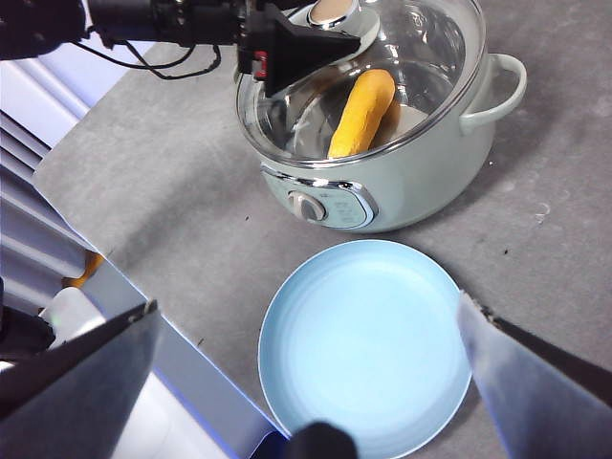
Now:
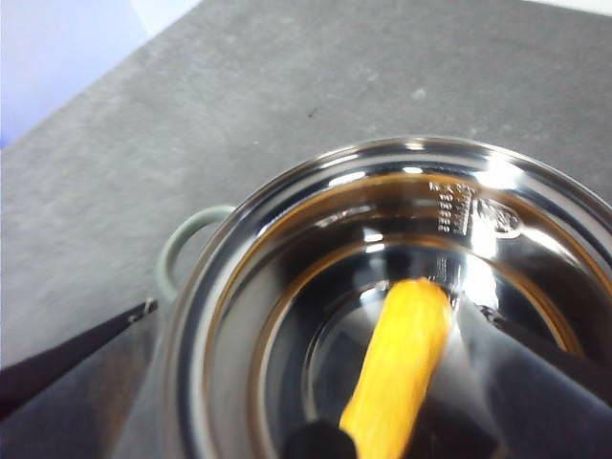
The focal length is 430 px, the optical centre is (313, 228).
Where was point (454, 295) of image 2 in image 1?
[402, 83]
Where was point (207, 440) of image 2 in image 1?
[261, 132]
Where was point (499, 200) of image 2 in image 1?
[410, 6]
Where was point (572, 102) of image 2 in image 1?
out of view
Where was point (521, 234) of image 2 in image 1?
[425, 25]
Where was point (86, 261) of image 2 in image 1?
[183, 129]
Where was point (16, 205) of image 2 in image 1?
[132, 109]
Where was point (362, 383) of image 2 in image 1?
[341, 118]
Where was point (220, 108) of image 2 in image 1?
hidden
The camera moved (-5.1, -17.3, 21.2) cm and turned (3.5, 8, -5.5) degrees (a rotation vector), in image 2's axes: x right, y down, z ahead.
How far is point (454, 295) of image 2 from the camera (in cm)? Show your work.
Same point in image 1: (402, 83)
Lens distortion: small
With the camera's turn undone = (402, 83) rotated by (-3.5, -8, 5.5) degrees = (351, 120)
Parallax in y = 120 − 295 = -175 px
Pixels from centre = 120 − 228 = -108 px
Depth = (focal length × move down − pixels from centre × move ahead) ÷ parallax = (430 × (-17.3) − (-108) × 21.2) ÷ (-175) = (-7439 − (-2289.6)) ÷ (-175) = -5149.4 ÷ (-175) = 29.4 cm
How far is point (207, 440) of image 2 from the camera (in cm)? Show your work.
Same point in image 1: (261, 132)
Lens distortion: small
With the camera's turn undone = (261, 132) rotated by (-3.5, -8, 5.5) degrees = (208, 150)
Parallax in y = 150 − 440 = -290 px
Pixels from centre = 150 − 228 = -78 px
Depth = (focal length × move down − pixels from centre × move ahead) ÷ parallax = (430 × (-17.3) − (-78) × 21.2) ÷ (-290) = (-7439 − (-1653.6)) ÷ (-290) = -5785.4 ÷ (-290) = 19.9 cm
